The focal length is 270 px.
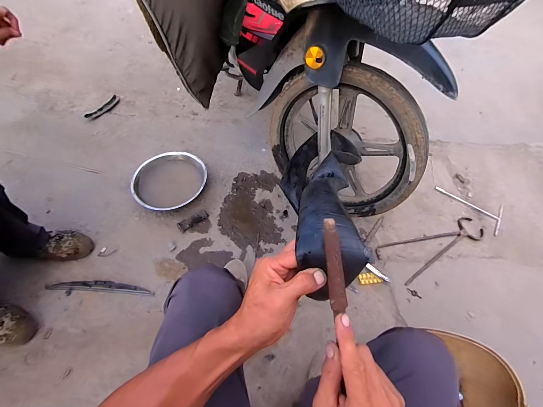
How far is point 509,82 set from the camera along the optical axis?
1718 mm

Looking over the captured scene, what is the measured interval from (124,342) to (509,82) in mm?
2479

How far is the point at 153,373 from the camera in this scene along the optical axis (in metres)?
0.33

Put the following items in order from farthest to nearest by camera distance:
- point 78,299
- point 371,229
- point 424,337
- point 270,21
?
point 371,229 > point 78,299 > point 270,21 > point 424,337

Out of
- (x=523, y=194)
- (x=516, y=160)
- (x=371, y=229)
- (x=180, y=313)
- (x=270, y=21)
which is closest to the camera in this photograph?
(x=180, y=313)

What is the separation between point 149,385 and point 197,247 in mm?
660

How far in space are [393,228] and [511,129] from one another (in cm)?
108.0

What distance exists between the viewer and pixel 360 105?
1.39 meters

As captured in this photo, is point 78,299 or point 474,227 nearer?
point 78,299

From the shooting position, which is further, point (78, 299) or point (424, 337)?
point (78, 299)

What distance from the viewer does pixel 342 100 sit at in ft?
2.84

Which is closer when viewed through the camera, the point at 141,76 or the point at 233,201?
the point at 233,201

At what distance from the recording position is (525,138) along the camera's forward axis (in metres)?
1.49

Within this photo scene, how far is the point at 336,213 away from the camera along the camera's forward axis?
1.123 feet

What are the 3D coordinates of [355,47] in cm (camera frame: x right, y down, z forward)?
(25.1, -46.5, 80.1)

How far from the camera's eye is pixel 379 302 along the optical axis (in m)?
0.91

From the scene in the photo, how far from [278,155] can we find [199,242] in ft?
1.49

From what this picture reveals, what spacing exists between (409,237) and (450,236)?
16.3cm

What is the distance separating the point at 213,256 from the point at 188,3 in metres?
0.74

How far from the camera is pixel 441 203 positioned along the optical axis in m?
1.16

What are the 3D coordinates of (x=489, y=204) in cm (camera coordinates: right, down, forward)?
(97.9, 0.5, 120.4)

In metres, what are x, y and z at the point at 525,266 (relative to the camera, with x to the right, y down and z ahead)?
(0.994, 0.249, 1.051)

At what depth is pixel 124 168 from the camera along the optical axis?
113.9cm
